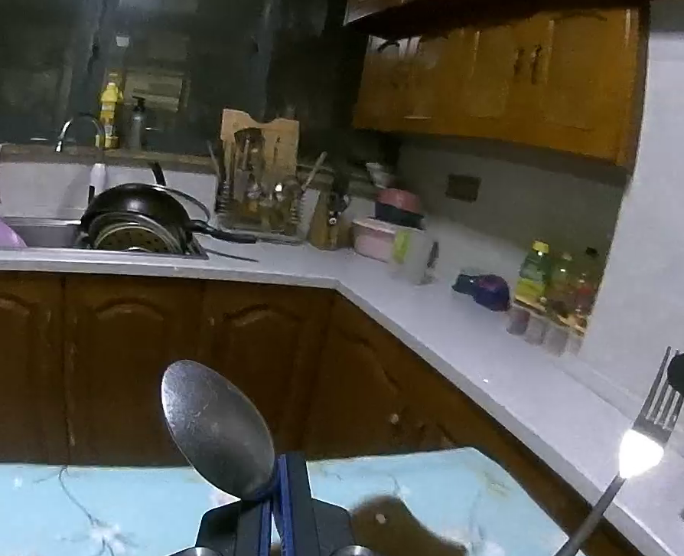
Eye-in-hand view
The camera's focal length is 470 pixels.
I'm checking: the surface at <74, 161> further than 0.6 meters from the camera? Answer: Yes
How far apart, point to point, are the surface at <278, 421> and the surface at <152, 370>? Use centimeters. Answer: Looks like 34.1 centimeters.
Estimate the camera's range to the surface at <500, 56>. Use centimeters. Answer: Maybe 119.7 centimeters.
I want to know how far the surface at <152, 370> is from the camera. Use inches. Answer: Maybe 39.8 inches.
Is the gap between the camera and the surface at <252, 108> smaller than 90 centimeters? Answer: No
